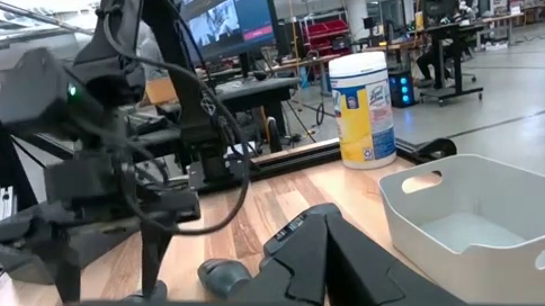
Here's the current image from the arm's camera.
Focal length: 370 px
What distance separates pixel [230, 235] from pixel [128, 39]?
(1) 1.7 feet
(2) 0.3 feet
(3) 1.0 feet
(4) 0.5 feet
(3)
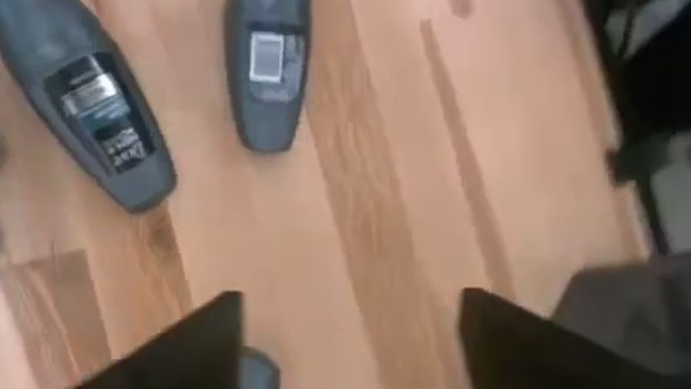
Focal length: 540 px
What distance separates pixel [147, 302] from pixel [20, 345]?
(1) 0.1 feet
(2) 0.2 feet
(2)
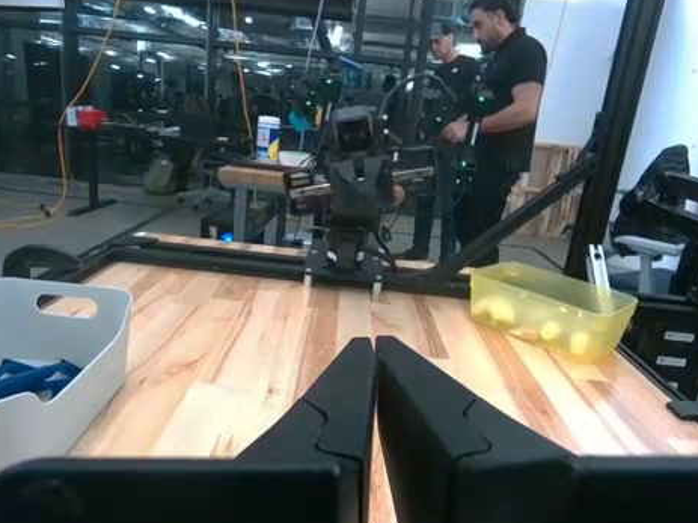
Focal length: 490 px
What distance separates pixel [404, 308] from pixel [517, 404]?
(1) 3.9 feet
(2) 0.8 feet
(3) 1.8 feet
(2)
